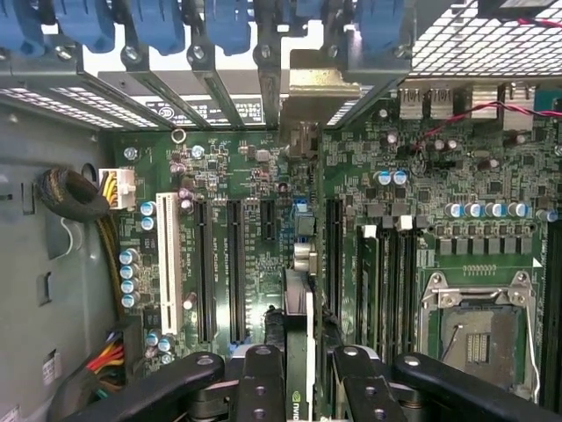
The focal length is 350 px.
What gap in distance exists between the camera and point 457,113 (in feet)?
0.650

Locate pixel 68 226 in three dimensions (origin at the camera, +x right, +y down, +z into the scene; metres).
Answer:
(-0.106, 0.006, 0.171)

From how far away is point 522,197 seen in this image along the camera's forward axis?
219mm

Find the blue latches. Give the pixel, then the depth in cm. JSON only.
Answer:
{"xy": [157, 23], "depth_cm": 9.1}

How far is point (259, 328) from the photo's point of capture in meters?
0.222

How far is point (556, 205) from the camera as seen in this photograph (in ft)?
0.719

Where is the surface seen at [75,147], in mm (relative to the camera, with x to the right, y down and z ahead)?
(-110, -36, 184)

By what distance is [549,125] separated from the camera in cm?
21.5

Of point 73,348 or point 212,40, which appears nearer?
point 212,40

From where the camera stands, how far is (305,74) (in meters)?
0.111

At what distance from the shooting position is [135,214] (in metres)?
0.215

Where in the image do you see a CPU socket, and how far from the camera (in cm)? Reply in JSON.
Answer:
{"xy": [475, 325], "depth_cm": 22.3}

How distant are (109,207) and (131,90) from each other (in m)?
0.072

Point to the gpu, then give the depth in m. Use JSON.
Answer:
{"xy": [299, 342], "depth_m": 0.136}

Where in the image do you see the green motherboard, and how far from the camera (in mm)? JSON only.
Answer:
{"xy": [421, 185], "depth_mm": 217}

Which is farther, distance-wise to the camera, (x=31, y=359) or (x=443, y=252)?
(x=443, y=252)

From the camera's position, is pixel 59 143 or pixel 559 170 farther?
pixel 559 170

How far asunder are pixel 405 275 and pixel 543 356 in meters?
0.110

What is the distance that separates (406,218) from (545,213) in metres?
0.094

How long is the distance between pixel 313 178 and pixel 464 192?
0.097m

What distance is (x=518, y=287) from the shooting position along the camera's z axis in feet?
0.718
